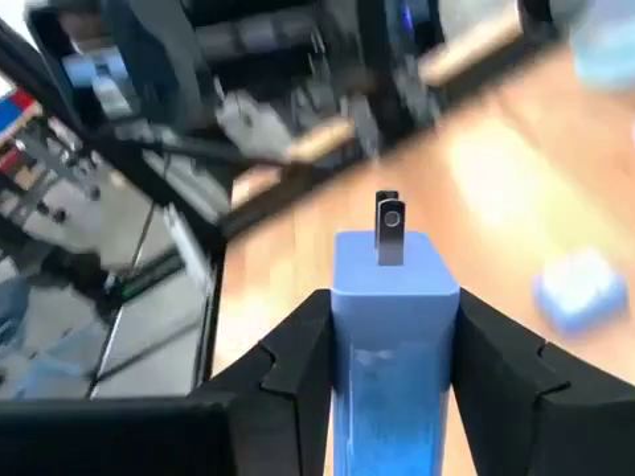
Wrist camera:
Q1. What's the blue charger block at pixel <580, 286>'s width? Roughly is fine. Don't use digits.
A1. six centimetres

